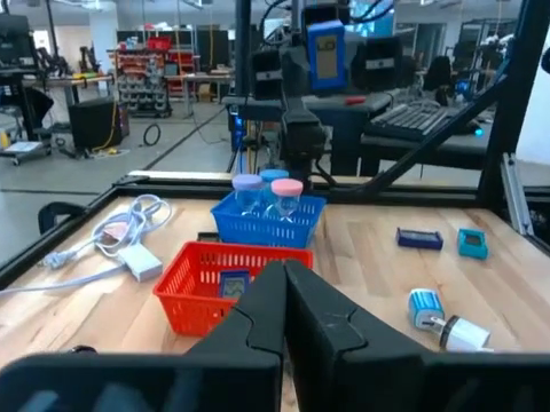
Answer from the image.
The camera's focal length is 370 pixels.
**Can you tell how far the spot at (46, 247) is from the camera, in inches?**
The depth is 20.5 inches.

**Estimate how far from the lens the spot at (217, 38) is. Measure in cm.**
About 472.1 centimetres.

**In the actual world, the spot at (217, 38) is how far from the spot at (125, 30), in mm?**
Looks like 1159 millimetres.

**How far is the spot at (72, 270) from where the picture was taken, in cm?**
Its depth is about 48.0 centimetres.

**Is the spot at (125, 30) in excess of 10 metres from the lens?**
No

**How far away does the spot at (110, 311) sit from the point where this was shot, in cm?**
It's roughly 40.6 centimetres from the lens.

